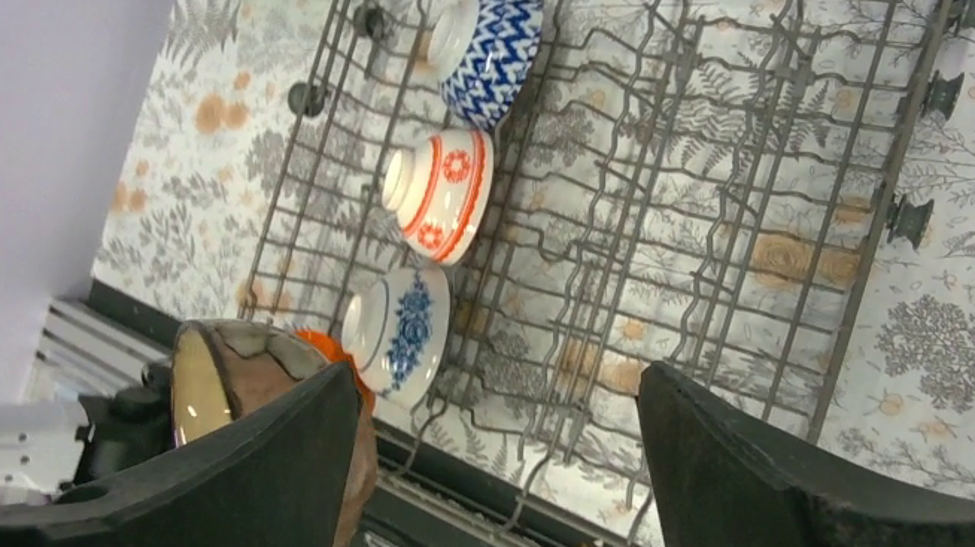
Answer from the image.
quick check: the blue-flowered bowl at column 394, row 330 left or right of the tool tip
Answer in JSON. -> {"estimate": "left"}
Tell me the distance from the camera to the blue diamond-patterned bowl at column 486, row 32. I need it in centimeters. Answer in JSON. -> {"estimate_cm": 46.9}
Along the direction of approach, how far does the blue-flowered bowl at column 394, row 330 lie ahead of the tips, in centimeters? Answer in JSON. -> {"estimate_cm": 20.1}
